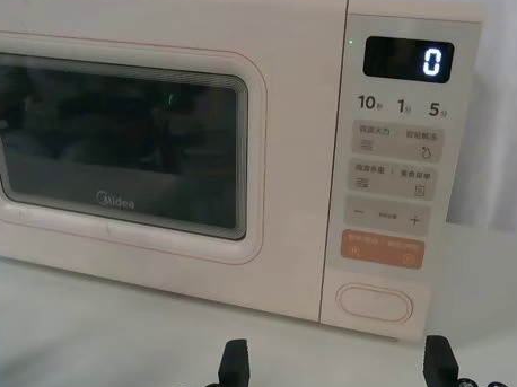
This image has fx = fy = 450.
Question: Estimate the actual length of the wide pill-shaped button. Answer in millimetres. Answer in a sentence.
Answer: It's about 58 millimeters long.

